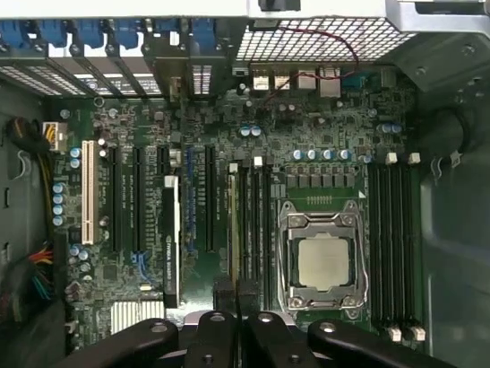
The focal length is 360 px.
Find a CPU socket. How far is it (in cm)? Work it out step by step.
Location: (322, 271)
Edges: (322, 212), (323, 309)
Span in the image = √((323 - 322)² + (309 - 212)²) = 97 px
Real span ≈ 8.3 cm
Depth = focal length · real span / span in the image = 360 · 8.3 / 97 = 30.8 cm
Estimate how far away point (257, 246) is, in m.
0.306
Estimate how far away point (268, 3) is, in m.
0.163
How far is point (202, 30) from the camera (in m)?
0.189
